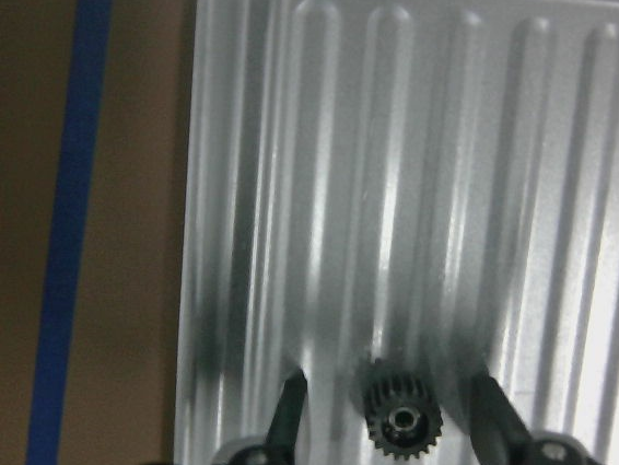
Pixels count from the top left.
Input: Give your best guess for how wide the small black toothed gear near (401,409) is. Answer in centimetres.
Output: 2.1 cm
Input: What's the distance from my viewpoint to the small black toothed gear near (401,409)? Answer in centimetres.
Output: 14.4 cm
